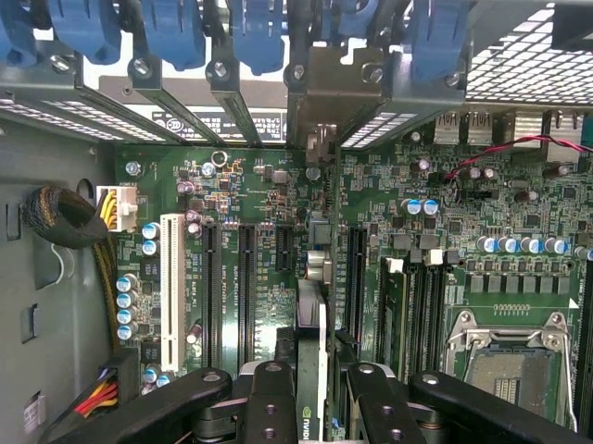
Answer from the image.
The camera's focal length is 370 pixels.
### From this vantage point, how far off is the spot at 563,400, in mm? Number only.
220

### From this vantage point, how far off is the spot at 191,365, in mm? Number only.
210

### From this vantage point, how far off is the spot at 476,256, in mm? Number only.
212

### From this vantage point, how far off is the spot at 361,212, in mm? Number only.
208

